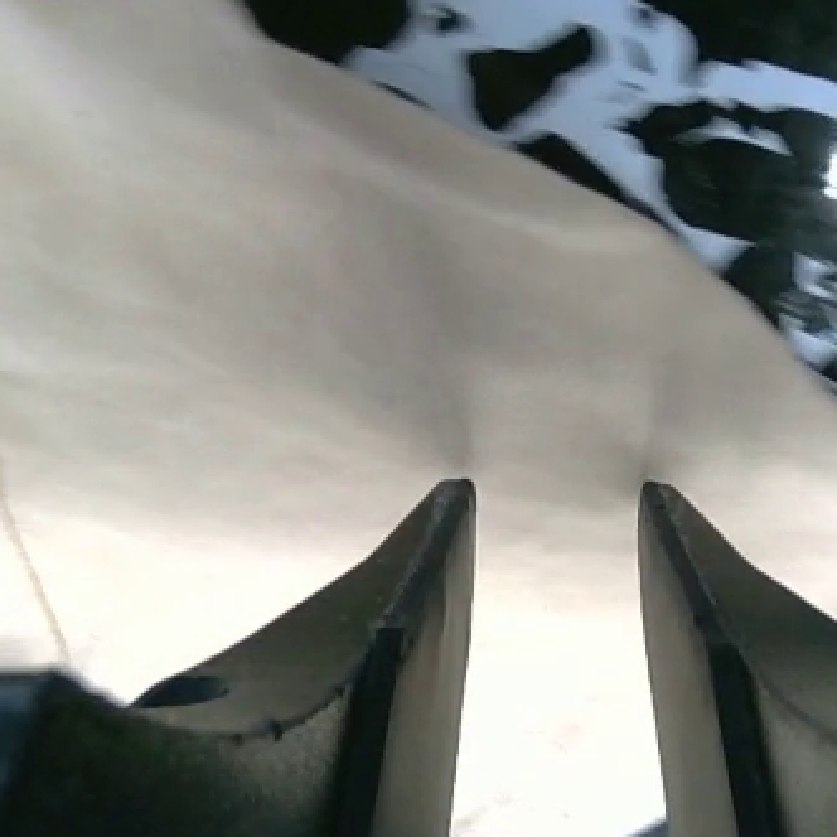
> Q: how far are the fingertips from the tan t-shirt at <134, 306>? (Unit: mm) Roughly is fine.
70 millimeters
